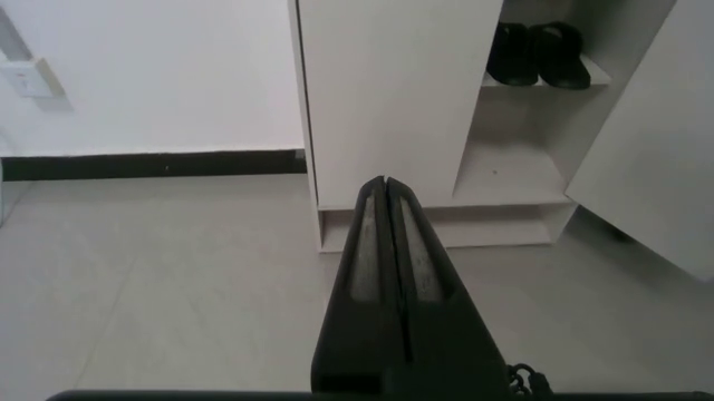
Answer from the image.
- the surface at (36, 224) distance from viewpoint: 0.784 m
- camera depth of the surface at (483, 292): 0.676 m
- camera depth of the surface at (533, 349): 0.606 m
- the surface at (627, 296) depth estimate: 0.673 m
